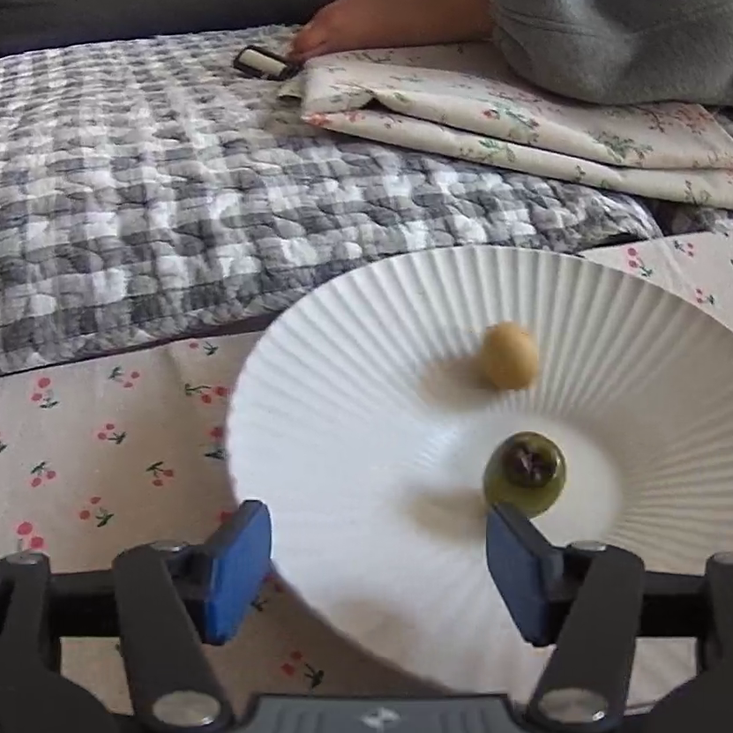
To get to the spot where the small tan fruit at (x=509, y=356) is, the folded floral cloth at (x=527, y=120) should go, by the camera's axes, 36mm to the left, 143mm down and 105mm back.
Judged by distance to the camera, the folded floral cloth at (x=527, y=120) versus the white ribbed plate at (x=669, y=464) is farther.
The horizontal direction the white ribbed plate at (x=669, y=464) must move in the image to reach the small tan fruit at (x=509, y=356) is left.
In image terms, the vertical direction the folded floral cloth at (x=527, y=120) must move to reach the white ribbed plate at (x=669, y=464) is down.
